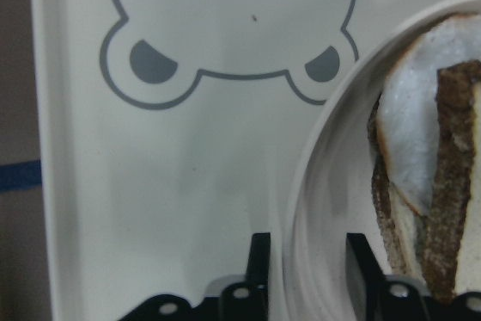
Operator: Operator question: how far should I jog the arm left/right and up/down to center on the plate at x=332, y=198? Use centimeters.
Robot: Shift it 1.2 centimetres to the right and 2.0 centimetres up.
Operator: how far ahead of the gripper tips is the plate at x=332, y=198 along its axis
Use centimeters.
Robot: 1.7 centimetres.
